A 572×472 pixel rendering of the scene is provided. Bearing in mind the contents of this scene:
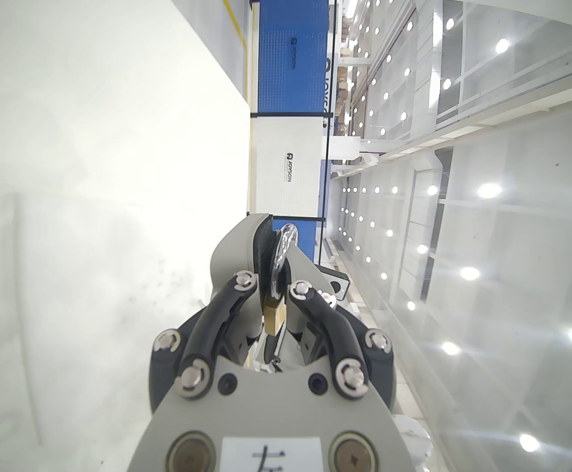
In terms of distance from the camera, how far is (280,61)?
263.5 centimetres

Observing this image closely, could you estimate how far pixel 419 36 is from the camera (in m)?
7.651

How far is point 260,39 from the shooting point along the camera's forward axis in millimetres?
2594

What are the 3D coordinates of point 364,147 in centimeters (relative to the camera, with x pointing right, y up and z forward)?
(412.1, 423.0, 1007.3)

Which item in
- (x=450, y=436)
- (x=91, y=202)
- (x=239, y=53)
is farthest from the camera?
(x=450, y=436)

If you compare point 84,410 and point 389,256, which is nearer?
point 84,410

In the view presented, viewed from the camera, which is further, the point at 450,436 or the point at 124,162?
the point at 450,436

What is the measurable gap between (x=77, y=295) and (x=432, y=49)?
1133.4 cm

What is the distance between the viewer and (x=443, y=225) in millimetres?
7785

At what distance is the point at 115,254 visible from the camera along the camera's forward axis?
0.206m

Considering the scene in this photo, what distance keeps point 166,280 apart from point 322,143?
301.4cm

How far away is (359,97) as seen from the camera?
36.918 feet

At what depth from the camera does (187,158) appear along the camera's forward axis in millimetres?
321

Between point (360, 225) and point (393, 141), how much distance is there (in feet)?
14.726

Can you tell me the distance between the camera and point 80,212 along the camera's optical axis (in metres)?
0.167

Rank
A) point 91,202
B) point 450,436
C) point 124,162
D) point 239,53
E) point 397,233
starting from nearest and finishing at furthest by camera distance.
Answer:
point 91,202 < point 124,162 < point 239,53 < point 450,436 < point 397,233

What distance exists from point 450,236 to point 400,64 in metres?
7.706

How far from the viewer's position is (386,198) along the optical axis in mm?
10472

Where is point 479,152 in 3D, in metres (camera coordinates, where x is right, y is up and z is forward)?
(6.477, 2.674, 6.438)

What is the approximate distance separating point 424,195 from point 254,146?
8644mm

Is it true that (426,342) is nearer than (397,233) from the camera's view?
Yes

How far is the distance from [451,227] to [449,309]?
2.871 meters

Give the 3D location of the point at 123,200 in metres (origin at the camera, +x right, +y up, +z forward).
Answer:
(-0.156, 0.036, 0.209)
